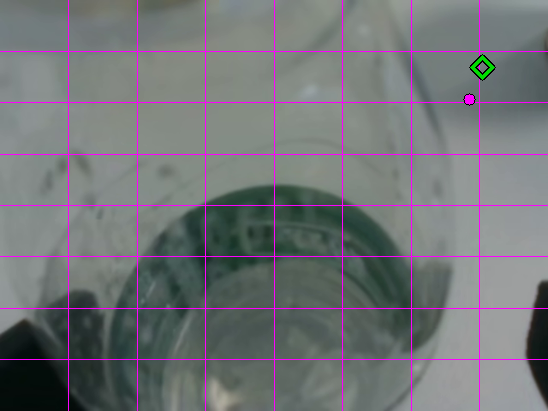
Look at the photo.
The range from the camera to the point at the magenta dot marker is 245 mm.
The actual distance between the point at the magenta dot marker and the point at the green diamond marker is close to 26 mm.
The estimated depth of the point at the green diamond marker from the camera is 259 mm.
